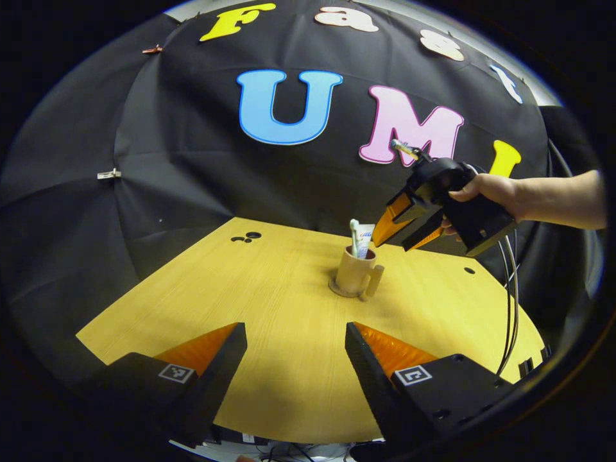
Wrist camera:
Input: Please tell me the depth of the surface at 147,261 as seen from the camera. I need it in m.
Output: Approximately 0.596 m.
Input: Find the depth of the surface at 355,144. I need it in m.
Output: That's 0.574 m.
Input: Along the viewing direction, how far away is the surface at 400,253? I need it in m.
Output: Roughly 0.687 m from the viewpoint.
